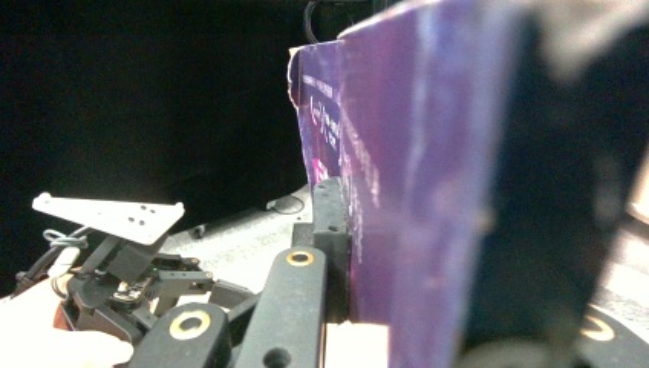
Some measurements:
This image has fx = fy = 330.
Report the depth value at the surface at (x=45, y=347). Around 21.7 centimeters
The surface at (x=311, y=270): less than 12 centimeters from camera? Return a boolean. True
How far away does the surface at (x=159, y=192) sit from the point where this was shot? Around 127.5 centimeters
